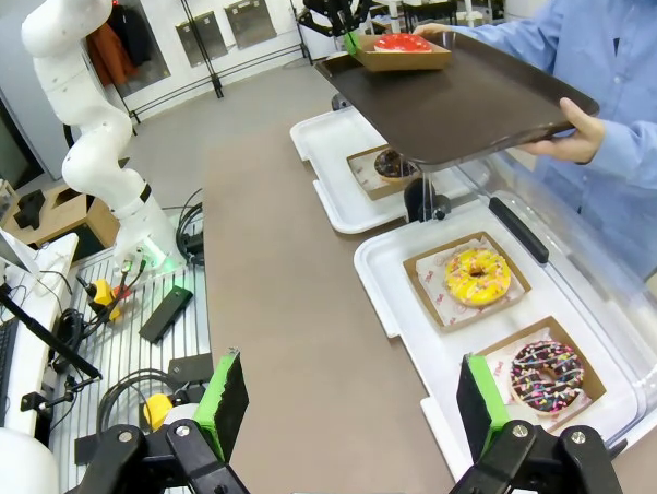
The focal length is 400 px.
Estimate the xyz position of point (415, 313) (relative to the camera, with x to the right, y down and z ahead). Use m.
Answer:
(0.120, 0.092, 0.534)

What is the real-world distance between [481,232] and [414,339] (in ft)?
0.666

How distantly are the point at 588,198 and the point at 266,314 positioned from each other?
0.562 meters

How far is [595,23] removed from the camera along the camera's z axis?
0.432 metres

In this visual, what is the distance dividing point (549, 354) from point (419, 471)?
205 millimetres

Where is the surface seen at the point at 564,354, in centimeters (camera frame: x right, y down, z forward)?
(28.1, 12.8, 40.0)

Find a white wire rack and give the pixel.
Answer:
(112, 351)

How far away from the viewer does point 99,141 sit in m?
0.728

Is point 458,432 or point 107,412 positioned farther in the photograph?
point 107,412

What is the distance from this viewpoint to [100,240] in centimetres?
238.1

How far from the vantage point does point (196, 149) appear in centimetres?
302.5

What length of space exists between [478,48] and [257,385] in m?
0.640

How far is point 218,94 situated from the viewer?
3.735m

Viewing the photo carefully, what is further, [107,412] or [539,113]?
[107,412]

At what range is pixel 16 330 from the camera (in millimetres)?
817

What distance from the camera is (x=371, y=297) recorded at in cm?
55.0

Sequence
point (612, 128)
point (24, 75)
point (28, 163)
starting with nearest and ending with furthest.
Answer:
1. point (612, 128)
2. point (24, 75)
3. point (28, 163)

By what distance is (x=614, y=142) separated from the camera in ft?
1.190
